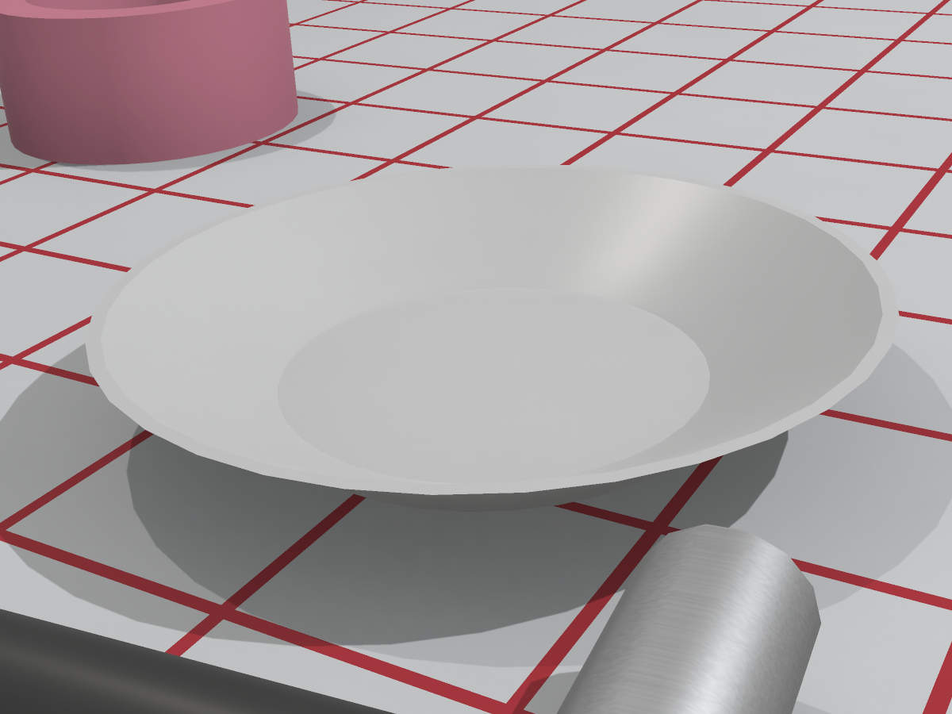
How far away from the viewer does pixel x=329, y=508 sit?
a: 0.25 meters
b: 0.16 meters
a: 0.25 meters
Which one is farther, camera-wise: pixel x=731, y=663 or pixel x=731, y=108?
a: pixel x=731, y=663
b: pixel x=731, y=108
b: pixel x=731, y=108
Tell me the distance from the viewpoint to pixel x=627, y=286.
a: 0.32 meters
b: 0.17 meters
a: 0.32 meters
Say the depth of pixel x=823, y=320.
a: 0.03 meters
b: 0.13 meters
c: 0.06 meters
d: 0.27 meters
d: 0.27 meters
